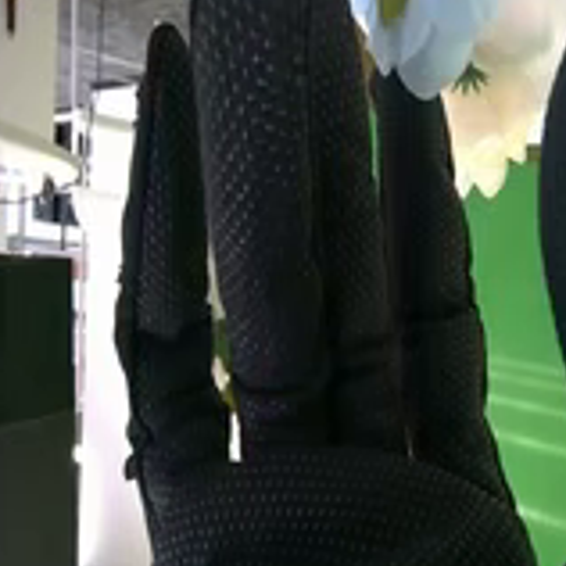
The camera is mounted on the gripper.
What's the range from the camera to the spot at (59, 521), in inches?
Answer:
30 in
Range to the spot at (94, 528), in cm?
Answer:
325 cm
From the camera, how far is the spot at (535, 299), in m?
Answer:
1.00 m
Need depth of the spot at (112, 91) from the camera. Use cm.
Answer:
325 cm
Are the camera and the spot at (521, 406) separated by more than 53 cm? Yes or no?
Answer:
yes
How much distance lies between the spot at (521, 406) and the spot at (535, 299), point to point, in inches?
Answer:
7 in
